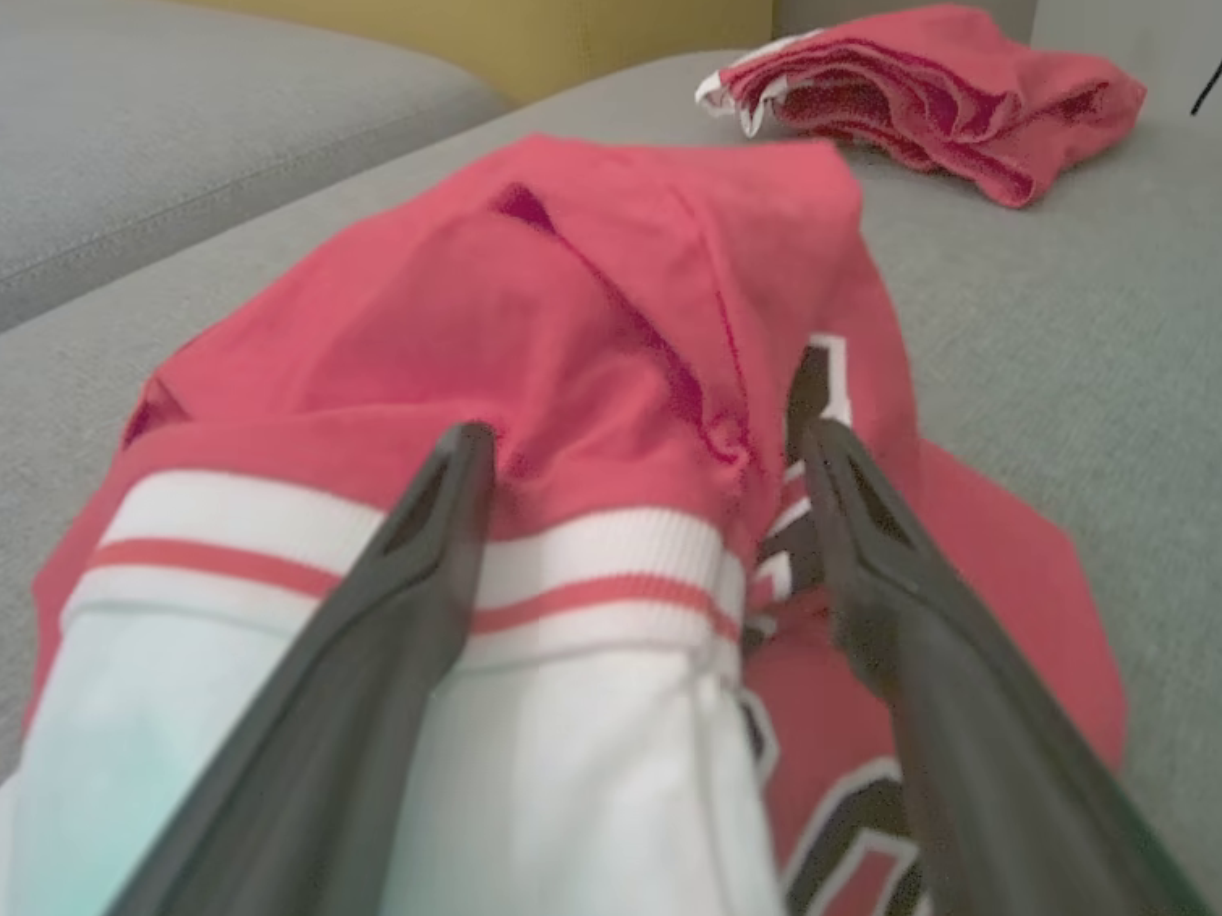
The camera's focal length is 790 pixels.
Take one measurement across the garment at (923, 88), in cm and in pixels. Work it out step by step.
True size ≈ 16.9 cm
Edges: (766, 45), (1117, 141)
Apparent size = √((1117 − 766)² + (141 − 45)²) = 364 px
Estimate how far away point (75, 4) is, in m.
0.953
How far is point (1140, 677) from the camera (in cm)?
17.1
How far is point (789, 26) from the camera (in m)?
0.869
